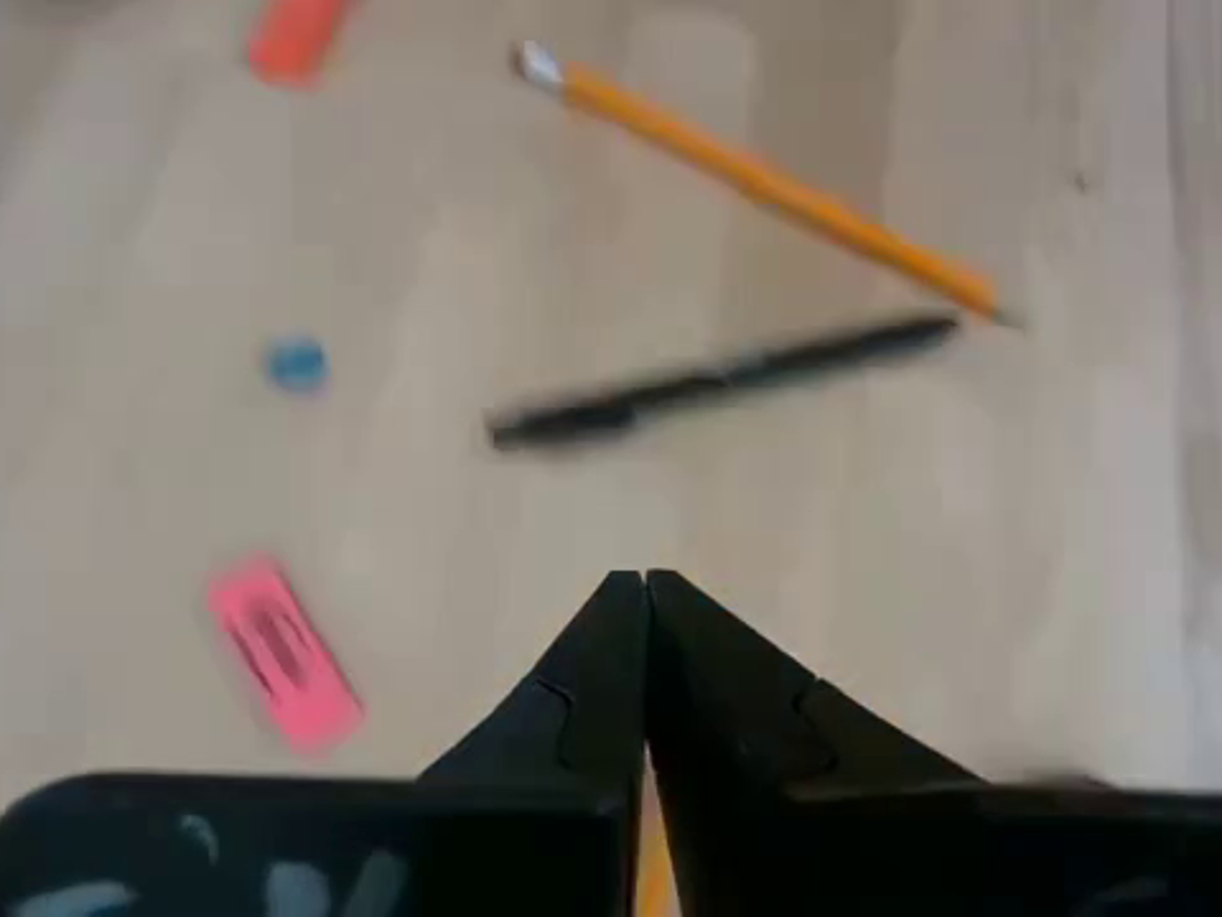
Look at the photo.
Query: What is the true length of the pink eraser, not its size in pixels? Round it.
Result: Around 2 inches
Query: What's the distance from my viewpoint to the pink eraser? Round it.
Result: Around 8 inches
